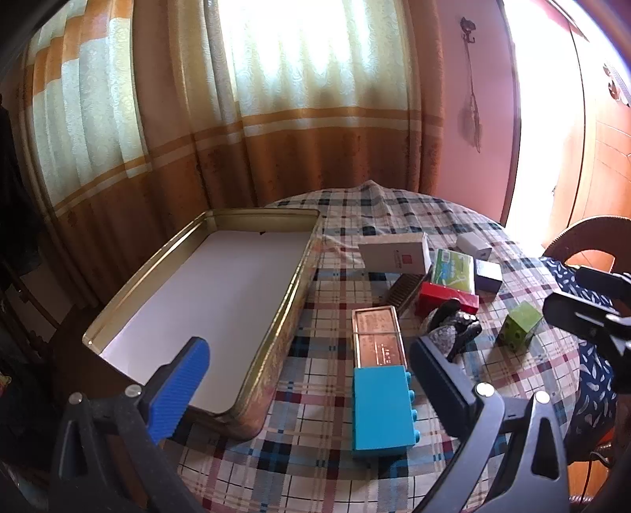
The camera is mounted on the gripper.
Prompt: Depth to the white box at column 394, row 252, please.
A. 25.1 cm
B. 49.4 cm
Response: A

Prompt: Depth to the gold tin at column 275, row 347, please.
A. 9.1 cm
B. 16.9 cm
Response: B

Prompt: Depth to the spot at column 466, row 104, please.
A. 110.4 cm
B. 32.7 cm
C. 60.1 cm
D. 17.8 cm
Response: C

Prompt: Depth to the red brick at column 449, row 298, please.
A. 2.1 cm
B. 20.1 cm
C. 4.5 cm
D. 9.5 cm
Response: B

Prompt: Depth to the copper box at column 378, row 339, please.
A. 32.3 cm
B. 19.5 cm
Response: B

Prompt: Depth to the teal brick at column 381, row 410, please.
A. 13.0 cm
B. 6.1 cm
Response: A

